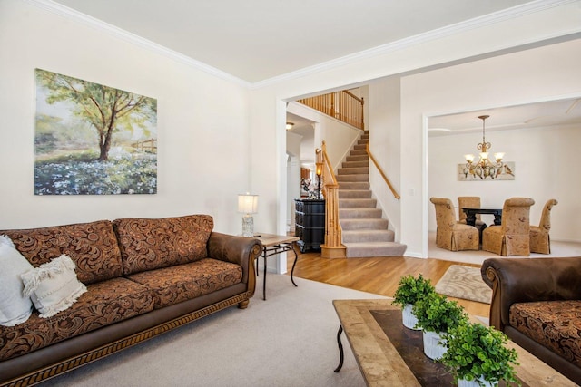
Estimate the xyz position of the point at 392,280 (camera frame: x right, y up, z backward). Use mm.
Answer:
(1344, -1147, -3779)

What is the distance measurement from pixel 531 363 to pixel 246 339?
5.84 ft

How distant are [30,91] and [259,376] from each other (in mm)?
2813

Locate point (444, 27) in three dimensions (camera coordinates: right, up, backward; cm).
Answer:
(147, 159, -275)

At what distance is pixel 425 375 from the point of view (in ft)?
3.82

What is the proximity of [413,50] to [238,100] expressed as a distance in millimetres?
2375

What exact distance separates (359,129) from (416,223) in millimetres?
4632

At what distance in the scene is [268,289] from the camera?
3.42 m

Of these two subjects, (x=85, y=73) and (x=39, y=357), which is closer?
(x=39, y=357)

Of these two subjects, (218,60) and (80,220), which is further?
(218,60)

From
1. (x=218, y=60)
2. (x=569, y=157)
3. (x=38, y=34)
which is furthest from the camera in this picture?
(x=569, y=157)

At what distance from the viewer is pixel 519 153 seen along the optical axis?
707cm

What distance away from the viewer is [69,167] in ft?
8.25

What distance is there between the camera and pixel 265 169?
4172 mm

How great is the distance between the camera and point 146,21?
2.72 meters

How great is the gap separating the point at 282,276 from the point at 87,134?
276cm

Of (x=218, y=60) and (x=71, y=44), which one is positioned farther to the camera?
(x=218, y=60)

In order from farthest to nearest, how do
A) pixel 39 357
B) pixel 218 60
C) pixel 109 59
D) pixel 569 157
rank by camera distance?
1. pixel 569 157
2. pixel 218 60
3. pixel 109 59
4. pixel 39 357

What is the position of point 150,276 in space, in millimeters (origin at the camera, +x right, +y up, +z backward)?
(-1163, -692, -2381)

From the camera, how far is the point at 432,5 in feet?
8.02

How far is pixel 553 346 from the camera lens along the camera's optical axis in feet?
5.13

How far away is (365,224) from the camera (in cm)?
586

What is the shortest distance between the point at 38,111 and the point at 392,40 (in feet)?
10.9
